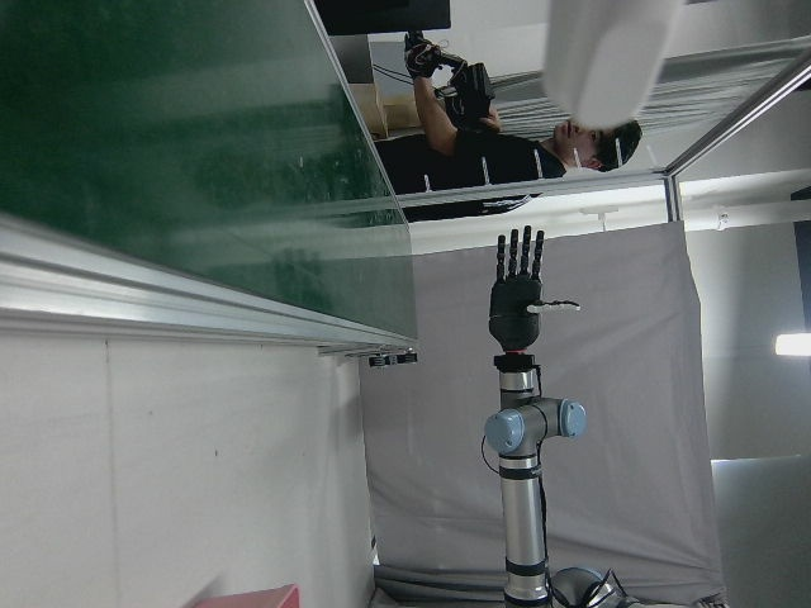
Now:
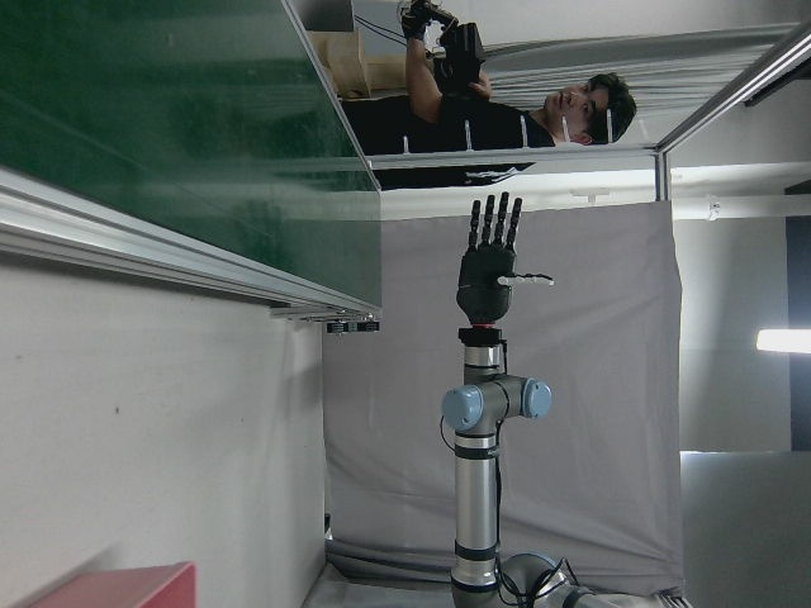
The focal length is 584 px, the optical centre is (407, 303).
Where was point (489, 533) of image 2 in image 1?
[538, 549]
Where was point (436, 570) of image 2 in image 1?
[482, 590]
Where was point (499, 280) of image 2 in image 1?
[528, 308]
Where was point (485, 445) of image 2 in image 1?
[528, 465]
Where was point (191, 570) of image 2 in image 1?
[296, 592]
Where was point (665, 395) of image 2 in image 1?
[693, 407]
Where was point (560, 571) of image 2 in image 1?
[607, 583]
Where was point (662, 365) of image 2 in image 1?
[687, 378]
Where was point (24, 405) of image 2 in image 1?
[156, 454]
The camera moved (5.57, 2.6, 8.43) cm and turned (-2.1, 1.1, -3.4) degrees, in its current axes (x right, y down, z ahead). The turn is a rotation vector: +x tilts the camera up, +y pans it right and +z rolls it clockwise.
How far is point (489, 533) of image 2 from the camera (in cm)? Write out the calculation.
In image 1: (538, 549)
Lens distortion: small
Corrected for the turn = (538, 549) rotated by (2.1, -1.1, 3.4) degrees = (511, 530)
Shift in x = 511 - 489 = 22 px
Pixels from centre = 511 - 407 = 104 px
Depth = (focal length * move right - pixels from centre * move ahead) / shift = (584 * 5.57 - 104 * 8.43) / 22 = (3252.88 - 876.72) / 22 = 2376.16 / 22 = 108.0 cm
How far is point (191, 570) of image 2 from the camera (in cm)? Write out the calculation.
In image 1: (296, 592)
Lens distortion: small
Corrected for the turn = (296, 592) rotated by (2.1, -1.1, 3.4) degrees = (270, 560)
Shift in x = 270 - 191 = 79 px
Pixels from centre = 270 - 407 = -137 px
Depth = (focal length * move right - pixels from centre * move ahead) / shift = (584 * 5.57 - (-137) * 8.43) / 79 = (3252.88 - (-1154.91)) / 79 = 4407.79 / 79 = 55.8 cm
